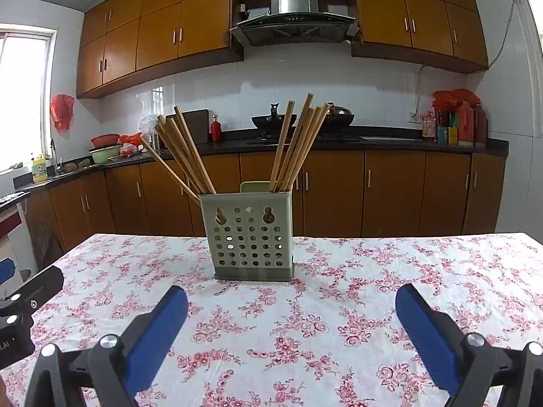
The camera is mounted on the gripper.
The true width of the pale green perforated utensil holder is 12.7 cm.
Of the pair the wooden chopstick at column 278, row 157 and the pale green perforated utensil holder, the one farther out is the pale green perforated utensil holder.
